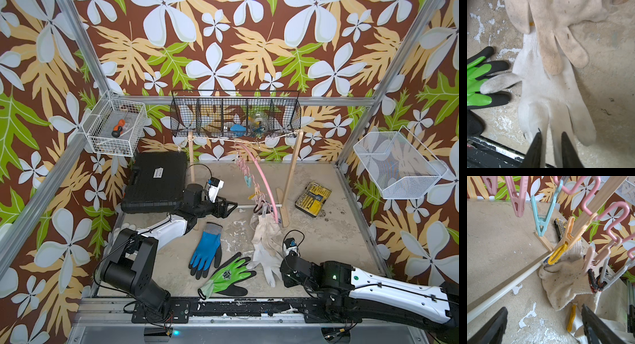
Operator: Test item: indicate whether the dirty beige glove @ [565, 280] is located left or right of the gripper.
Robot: right
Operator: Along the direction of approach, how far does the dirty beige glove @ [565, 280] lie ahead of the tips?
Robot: 10.7cm
